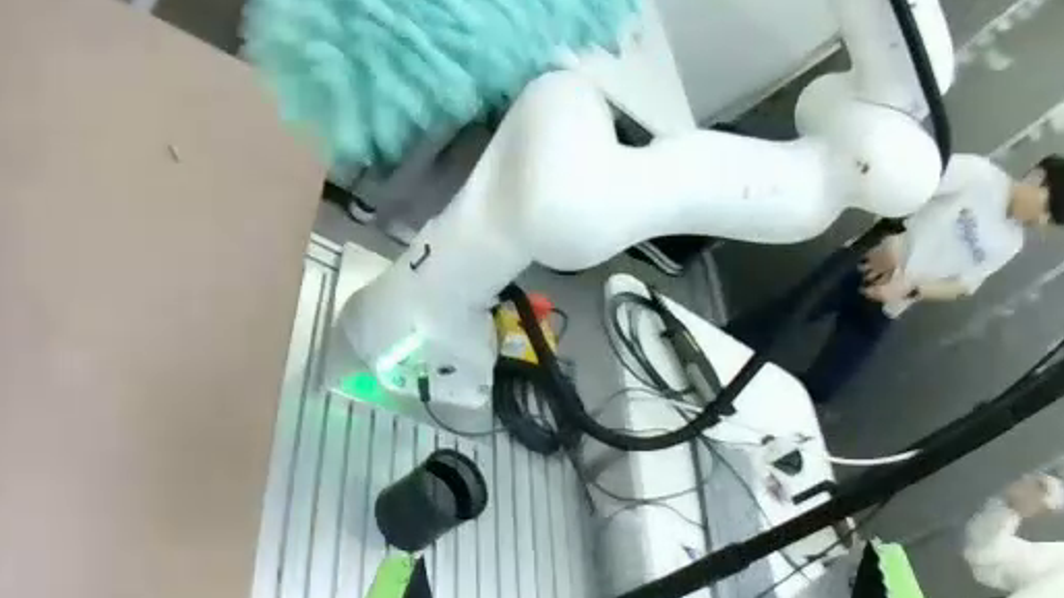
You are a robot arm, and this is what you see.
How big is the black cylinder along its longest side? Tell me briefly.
Physically, the black cylinder is about 10.6 centimetres in length.
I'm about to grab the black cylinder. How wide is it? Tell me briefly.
The black cylinder is approximately 6.4 centimetres in width.
